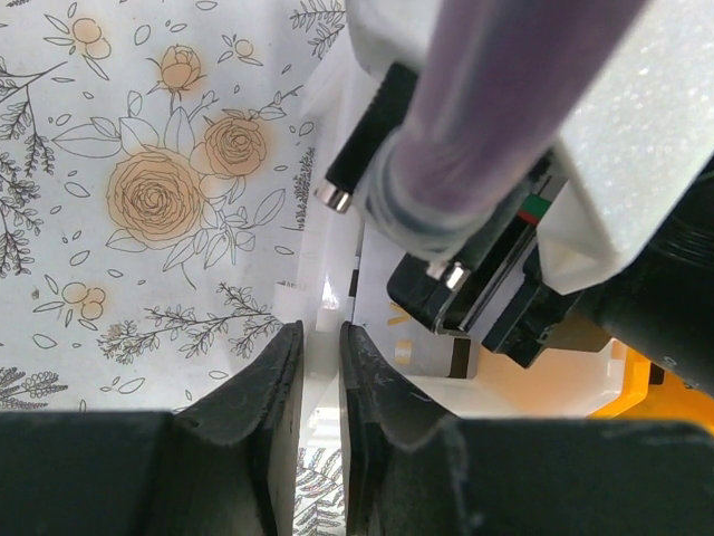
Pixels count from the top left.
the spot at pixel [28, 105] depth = 18 centimeters
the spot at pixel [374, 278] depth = 23 centimeters
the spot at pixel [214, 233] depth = 21 centimeters
